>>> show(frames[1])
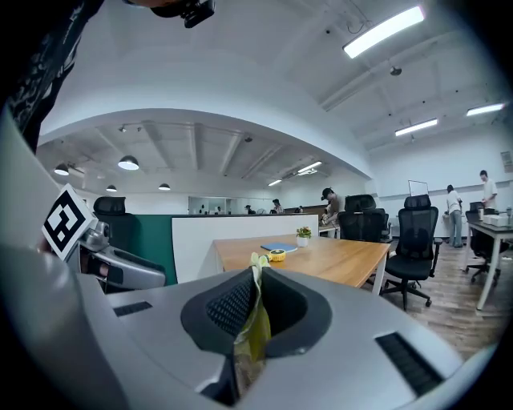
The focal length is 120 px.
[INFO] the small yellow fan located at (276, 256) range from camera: 2 feet
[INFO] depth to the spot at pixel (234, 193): 17 feet
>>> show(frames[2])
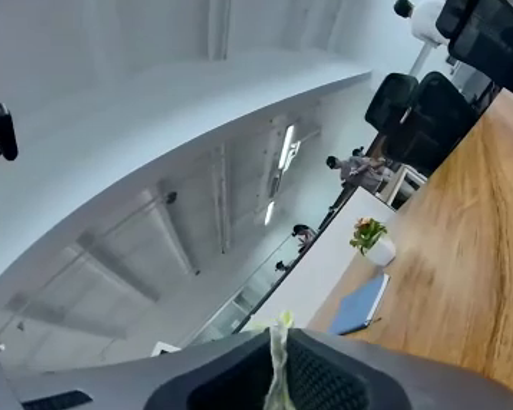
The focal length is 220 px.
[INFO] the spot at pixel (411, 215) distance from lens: 2 feet
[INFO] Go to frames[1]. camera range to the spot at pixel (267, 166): 17 feet
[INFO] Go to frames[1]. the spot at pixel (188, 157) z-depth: 14 feet
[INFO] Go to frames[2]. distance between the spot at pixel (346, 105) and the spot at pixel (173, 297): 20 feet
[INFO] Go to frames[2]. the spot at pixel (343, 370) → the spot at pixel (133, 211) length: 12 feet
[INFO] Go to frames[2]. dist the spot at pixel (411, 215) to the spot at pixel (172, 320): 18 feet
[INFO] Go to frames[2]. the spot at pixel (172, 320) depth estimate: 15 feet
